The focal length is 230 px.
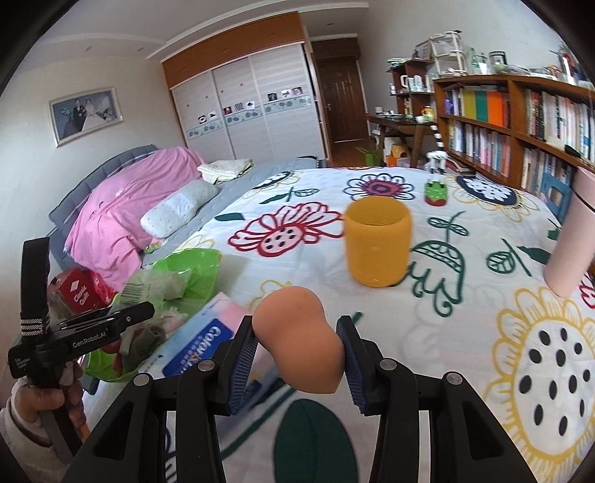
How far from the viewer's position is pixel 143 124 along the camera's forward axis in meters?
2.193

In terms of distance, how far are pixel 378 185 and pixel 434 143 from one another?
146.3 centimetres

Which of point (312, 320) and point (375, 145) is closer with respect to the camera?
point (312, 320)

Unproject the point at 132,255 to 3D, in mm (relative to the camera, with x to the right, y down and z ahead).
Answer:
(-993, -41, 1103)

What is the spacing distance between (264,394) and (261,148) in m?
3.681

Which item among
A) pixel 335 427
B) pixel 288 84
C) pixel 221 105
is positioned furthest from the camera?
pixel 221 105

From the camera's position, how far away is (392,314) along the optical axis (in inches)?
8.30

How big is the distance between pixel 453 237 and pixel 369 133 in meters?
5.281

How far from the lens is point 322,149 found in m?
3.206

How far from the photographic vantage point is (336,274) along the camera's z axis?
271mm

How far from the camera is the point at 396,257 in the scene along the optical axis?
208 millimetres

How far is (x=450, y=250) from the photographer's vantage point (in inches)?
10.00

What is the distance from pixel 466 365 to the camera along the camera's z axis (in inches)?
5.75

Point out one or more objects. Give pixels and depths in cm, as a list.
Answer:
- squashy sponge (301, 334): 9.5 cm

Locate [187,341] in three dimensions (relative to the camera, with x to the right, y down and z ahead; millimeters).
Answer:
(-97, 69, 175)

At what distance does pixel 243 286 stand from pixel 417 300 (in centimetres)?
20.9

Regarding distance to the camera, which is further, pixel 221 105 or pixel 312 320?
pixel 221 105

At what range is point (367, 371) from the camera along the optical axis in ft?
0.244
